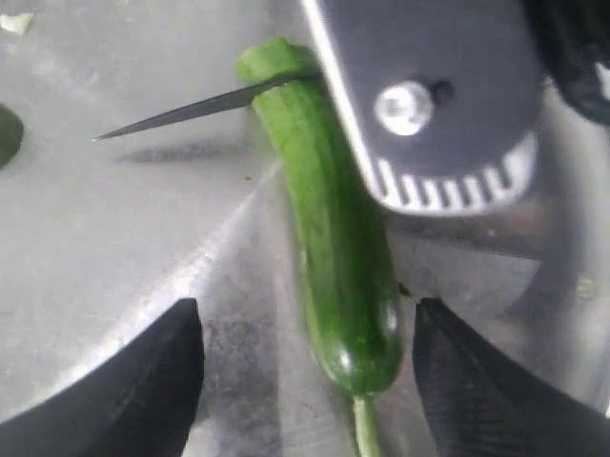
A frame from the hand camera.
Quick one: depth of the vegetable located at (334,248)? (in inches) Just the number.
4.8

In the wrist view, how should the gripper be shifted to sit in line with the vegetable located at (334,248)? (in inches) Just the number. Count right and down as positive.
0.2, -0.8

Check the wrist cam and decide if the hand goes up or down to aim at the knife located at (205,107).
up

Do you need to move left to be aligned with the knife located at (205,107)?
Yes.

